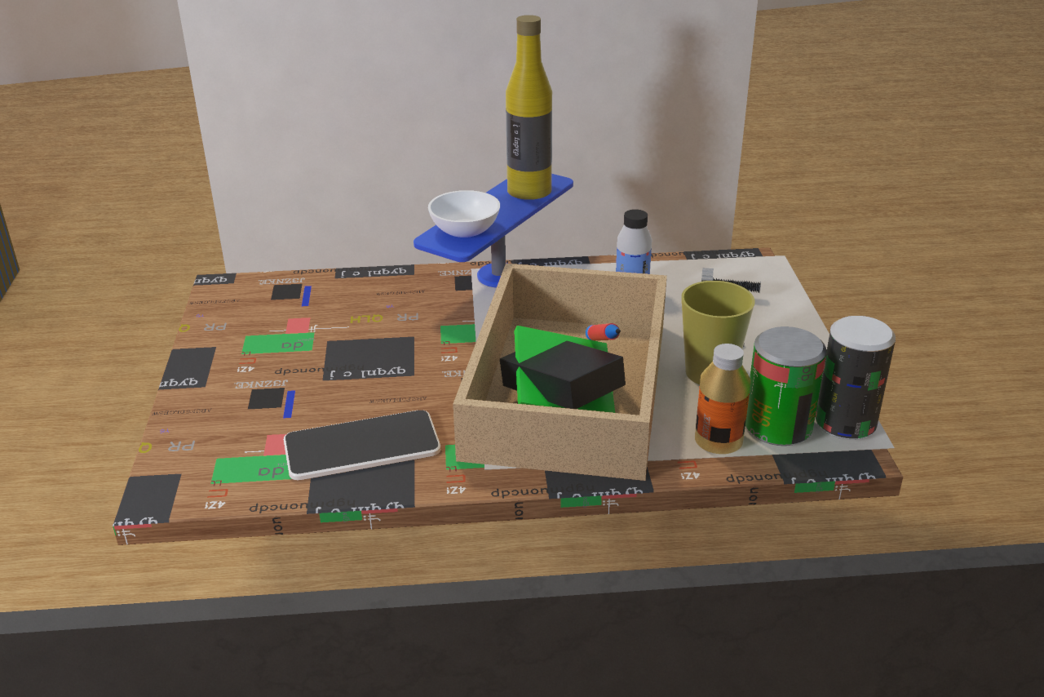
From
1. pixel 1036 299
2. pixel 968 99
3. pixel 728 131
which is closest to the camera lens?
pixel 728 131

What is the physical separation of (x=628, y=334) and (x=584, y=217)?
44.2 centimetres

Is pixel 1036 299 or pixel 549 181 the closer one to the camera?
pixel 549 181

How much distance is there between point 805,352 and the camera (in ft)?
3.69

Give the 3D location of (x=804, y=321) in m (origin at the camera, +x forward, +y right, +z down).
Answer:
(1.385, 0.358, -0.035)

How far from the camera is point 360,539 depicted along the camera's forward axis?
198.8cm

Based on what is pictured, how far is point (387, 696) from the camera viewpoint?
2.588ft

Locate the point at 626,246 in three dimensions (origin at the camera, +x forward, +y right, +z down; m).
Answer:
(1.392, 0.133, -0.129)

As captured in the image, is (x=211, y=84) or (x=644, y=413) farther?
(x=211, y=84)

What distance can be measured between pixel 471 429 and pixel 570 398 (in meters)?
0.11

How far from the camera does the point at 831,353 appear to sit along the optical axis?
3.756 ft

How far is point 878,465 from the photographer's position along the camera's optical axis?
45.13 inches

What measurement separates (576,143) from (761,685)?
104.0 centimetres

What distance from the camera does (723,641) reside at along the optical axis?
2.582 ft

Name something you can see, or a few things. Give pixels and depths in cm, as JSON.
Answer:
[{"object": "phone", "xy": [360, 444], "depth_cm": 117.0}, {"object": "bottle", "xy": [634, 244], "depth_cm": 138.8}]

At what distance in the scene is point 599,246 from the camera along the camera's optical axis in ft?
5.86

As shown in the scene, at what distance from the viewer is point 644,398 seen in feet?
3.68

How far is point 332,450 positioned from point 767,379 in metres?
0.46
